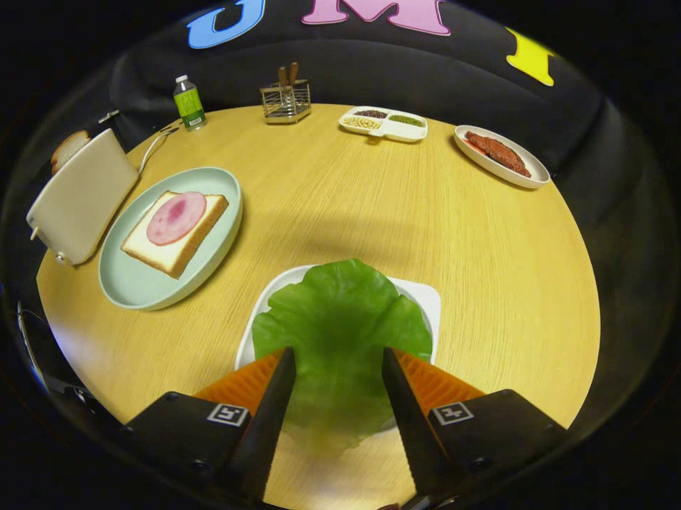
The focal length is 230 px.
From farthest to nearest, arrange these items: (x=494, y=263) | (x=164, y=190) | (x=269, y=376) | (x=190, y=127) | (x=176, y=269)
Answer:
(x=190, y=127), (x=164, y=190), (x=494, y=263), (x=176, y=269), (x=269, y=376)

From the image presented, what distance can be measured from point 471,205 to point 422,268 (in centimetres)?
13.1

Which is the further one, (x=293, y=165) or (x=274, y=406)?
(x=293, y=165)

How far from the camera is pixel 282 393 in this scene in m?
0.102

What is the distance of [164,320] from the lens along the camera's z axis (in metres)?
0.172

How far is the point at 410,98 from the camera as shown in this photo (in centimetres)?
43.0

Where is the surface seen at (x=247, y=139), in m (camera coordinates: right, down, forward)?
(-0.174, -0.252, 0.363)

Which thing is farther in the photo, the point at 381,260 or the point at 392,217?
the point at 392,217

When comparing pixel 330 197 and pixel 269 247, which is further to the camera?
pixel 330 197

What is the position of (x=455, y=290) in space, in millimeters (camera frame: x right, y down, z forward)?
(103, 36, 188)

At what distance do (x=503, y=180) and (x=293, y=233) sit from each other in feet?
1.093

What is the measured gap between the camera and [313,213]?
0.244 meters

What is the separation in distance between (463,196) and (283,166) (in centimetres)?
24.6

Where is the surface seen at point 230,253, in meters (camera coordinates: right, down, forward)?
(-0.111, -0.002, 0.216)

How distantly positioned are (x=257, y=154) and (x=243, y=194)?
0.367 ft

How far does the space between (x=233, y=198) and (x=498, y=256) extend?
0.299 meters

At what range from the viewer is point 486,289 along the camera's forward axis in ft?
0.615

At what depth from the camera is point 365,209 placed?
0.245m

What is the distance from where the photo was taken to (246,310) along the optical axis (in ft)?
0.598

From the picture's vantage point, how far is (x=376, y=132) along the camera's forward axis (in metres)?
0.324

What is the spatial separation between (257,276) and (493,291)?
22.2 cm

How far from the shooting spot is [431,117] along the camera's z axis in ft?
1.517

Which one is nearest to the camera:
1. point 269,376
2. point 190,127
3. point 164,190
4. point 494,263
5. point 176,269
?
point 269,376
